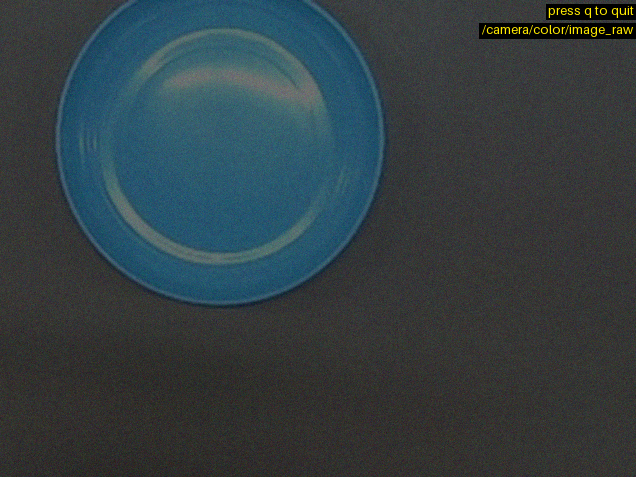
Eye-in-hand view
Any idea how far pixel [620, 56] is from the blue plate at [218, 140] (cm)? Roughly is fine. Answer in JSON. {"value_cm": 25}
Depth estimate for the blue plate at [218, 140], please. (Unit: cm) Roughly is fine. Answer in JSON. {"value_cm": 58}
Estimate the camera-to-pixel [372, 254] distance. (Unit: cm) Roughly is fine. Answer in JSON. {"value_cm": 60}
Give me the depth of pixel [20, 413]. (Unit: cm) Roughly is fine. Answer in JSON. {"value_cm": 59}
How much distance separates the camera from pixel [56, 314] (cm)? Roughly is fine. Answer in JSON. {"value_cm": 59}
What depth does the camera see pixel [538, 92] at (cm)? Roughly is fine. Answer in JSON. {"value_cm": 60}
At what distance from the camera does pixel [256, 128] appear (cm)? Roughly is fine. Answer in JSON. {"value_cm": 58}
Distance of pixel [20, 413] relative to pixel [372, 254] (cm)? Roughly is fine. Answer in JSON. {"value_cm": 25}
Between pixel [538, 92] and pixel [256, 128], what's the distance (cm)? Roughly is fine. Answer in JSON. {"value_cm": 17}
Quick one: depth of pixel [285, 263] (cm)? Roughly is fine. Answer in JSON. {"value_cm": 58}
